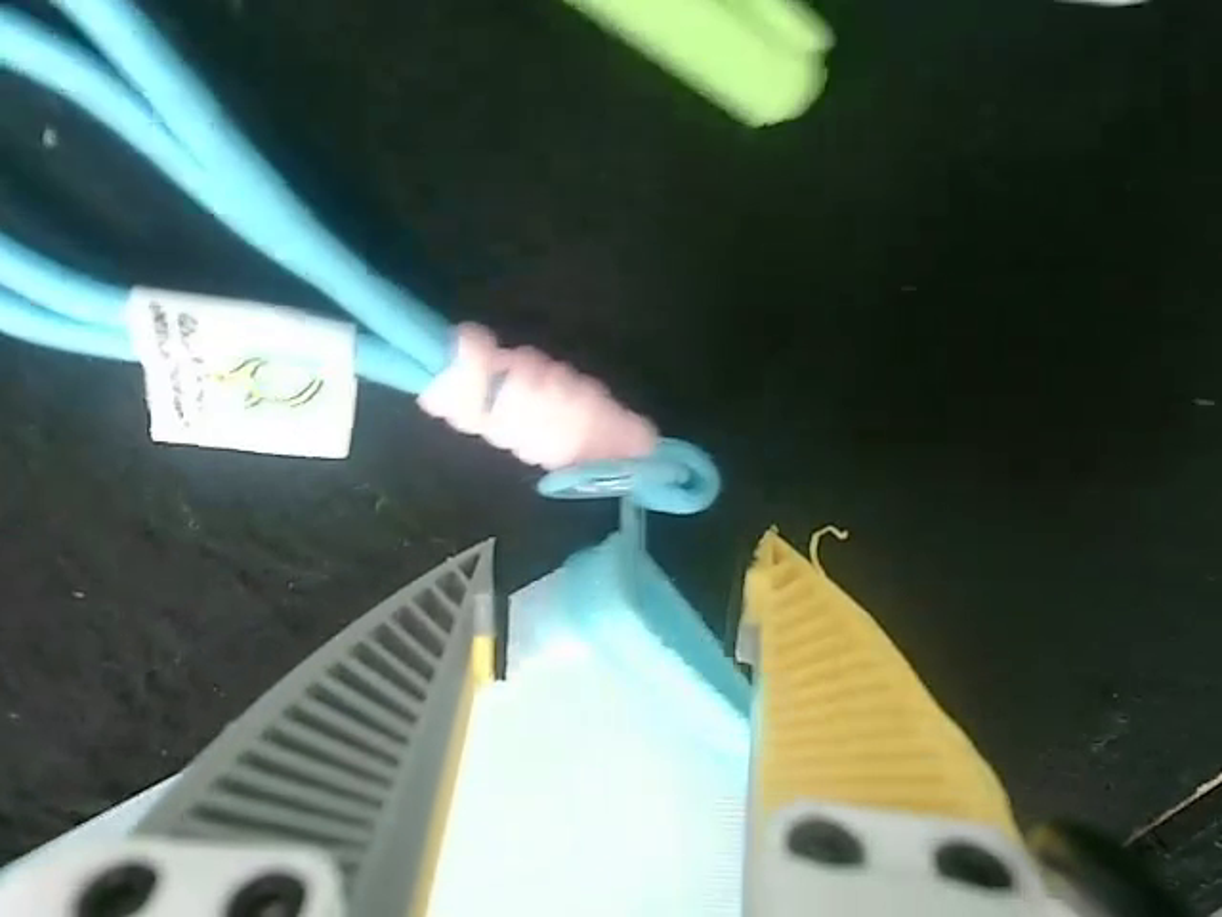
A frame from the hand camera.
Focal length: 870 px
In a top-bottom mirrored copy of this photo, which side shows the white tag at [237, 375], left or right?
left

For the slowest grab of the white tag at [237, 375], should the gripper parked at the right or left edge of the picture be used?
right

